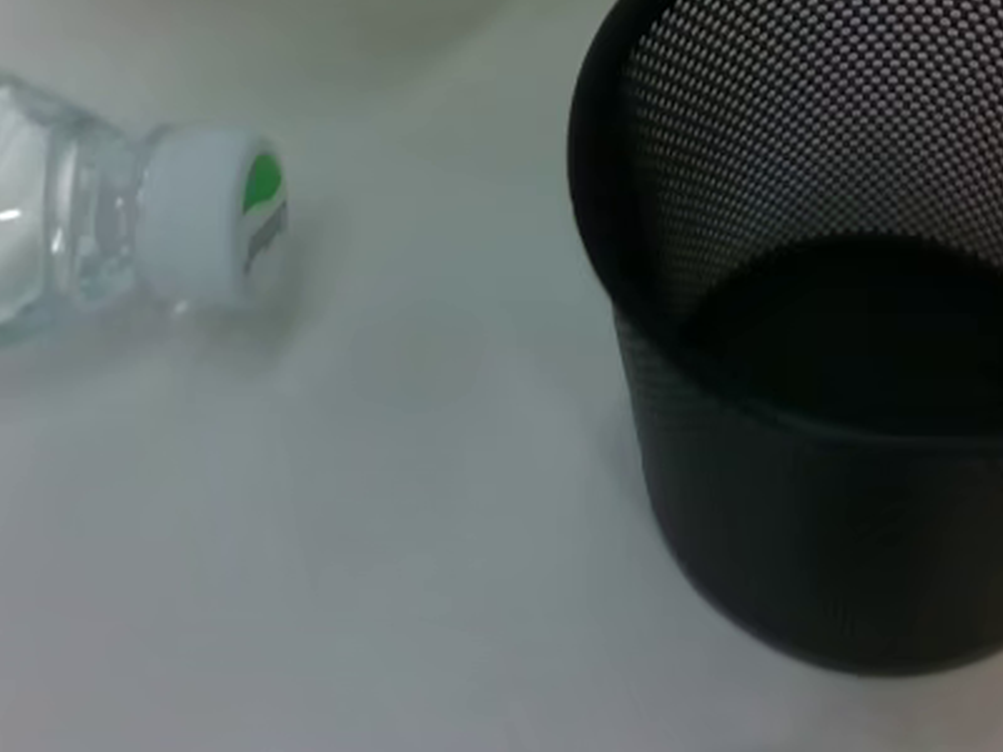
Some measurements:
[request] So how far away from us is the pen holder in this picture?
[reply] around 276 mm
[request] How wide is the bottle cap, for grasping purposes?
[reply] around 27 mm
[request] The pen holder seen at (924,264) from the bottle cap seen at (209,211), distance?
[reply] around 128 mm
